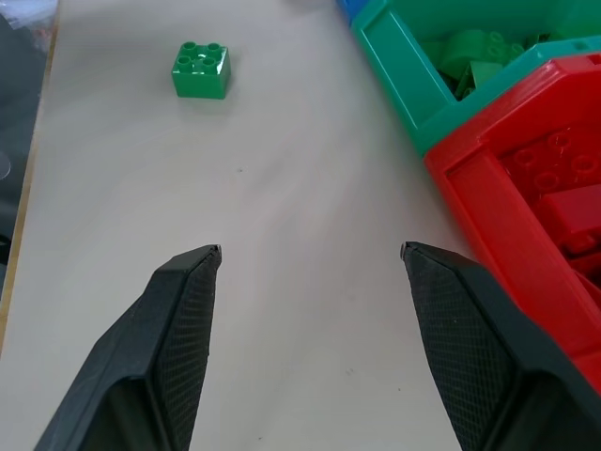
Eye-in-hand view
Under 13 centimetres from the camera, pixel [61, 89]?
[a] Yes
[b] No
[b] No
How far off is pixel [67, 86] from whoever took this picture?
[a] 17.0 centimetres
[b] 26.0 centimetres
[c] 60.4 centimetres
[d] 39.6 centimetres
[b] 26.0 centimetres
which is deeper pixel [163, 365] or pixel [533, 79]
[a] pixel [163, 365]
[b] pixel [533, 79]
[b] pixel [533, 79]
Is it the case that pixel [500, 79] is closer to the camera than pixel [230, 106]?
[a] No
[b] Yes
[b] Yes
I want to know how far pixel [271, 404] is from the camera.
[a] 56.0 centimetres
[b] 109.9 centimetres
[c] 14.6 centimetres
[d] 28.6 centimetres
[c] 14.6 centimetres
